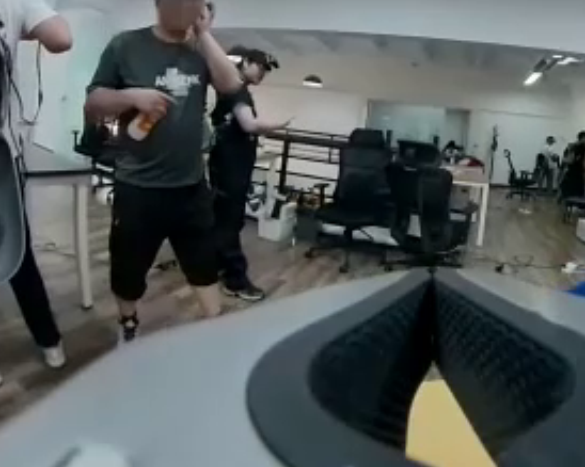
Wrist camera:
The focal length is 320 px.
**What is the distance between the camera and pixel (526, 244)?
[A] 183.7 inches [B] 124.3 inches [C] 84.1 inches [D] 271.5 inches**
B

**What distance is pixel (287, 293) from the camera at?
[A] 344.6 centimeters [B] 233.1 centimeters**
B

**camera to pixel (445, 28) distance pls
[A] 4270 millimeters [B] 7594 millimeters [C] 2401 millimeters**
C

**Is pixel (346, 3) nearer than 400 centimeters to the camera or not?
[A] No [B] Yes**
B

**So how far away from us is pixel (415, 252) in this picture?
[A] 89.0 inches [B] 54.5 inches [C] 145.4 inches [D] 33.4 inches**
A

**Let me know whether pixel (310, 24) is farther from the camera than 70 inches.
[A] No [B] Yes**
B

